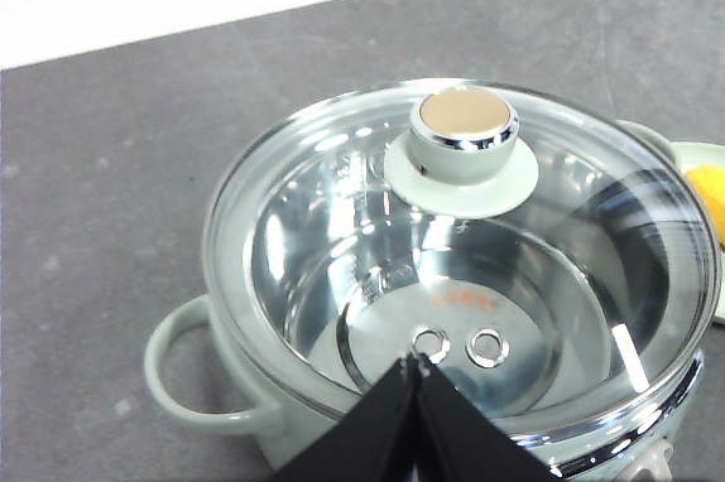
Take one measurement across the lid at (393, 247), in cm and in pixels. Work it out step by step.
True size ≈ 22.8 cm
Edge pixels: (206, 230), (718, 277)
Apparent size = √((718 − 206)² + (277 − 230)²) = 514 px
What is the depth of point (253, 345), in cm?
22.8
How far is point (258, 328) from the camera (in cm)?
23.5
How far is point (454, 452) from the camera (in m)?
0.09
